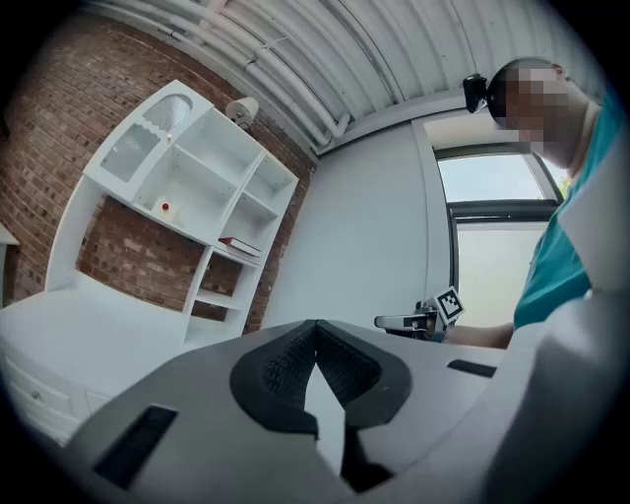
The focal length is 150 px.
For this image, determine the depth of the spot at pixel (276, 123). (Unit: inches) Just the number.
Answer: 47.3
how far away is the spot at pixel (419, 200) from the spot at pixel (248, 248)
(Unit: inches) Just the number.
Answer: 38.0
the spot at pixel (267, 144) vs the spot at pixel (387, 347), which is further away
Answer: spot at pixel (267, 144)
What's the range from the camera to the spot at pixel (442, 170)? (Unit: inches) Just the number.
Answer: 40.3
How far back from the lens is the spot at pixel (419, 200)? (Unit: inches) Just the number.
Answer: 28.4
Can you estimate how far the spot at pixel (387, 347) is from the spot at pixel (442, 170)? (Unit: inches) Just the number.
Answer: 66.8
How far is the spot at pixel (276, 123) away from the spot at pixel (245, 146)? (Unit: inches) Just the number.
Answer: 29.8
